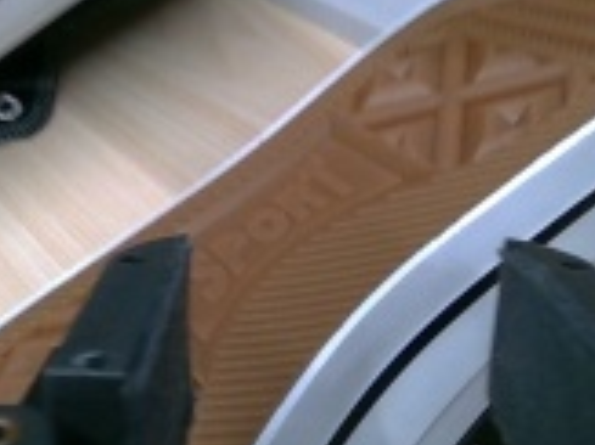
Need depth of the point at <20, 231> from the camera. -> 246 millimetres.
From the camera, how far is the point at <476, 155>? -> 144 millimetres.
Work out whether the point at <16, 195> or the point at <421, 67> is the more distant one. -> The point at <16, 195>.
